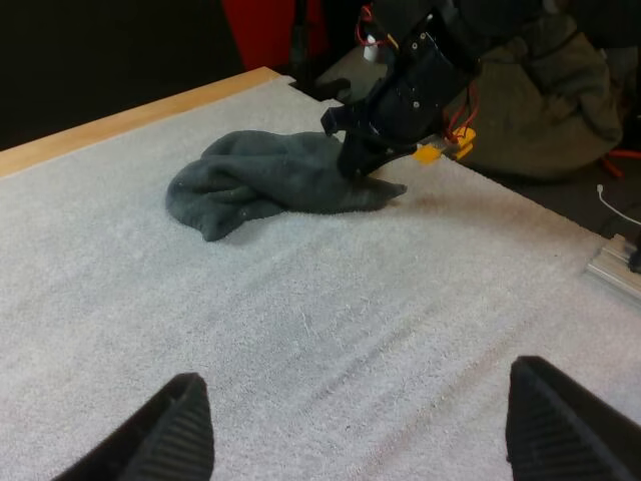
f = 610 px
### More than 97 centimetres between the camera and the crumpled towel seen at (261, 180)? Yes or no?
No

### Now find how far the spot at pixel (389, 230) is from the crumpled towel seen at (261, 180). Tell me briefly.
It comes to 13.5 centimetres.

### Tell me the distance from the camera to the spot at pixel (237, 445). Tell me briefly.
40.5 centimetres.

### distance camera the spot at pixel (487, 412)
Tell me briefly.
It's 44.7 centimetres away.

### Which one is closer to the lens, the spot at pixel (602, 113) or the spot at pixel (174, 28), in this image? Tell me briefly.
The spot at pixel (174, 28) is closest.

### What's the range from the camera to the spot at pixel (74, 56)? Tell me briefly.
Close to 85.2 centimetres.

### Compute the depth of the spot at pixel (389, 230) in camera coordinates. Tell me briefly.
Its depth is about 60.8 centimetres.

